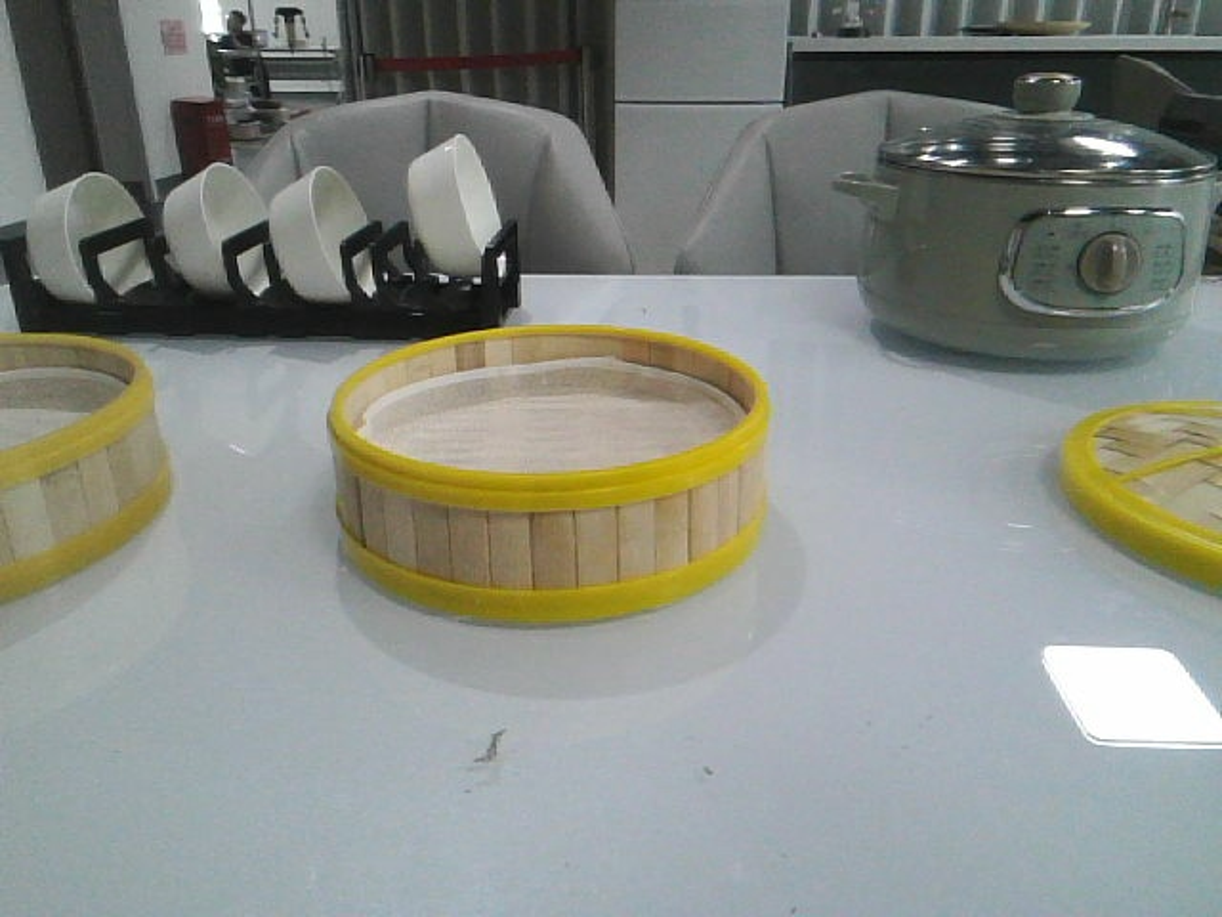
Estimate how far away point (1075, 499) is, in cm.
47.9
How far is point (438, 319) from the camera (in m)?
0.76
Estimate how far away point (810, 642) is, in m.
0.39
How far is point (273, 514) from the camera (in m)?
0.50
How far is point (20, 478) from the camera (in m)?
0.41
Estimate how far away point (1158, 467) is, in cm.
47.6
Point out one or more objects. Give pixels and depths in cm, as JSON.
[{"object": "grey electric cooking pot", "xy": [1043, 230], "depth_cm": 62.8}, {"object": "grey armchair", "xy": [776, 195], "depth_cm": 108.3}]
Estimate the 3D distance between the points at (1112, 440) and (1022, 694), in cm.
21.9
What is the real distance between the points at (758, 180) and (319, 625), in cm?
83.0
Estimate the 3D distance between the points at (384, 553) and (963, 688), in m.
0.25
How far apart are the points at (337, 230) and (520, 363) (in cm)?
34.7
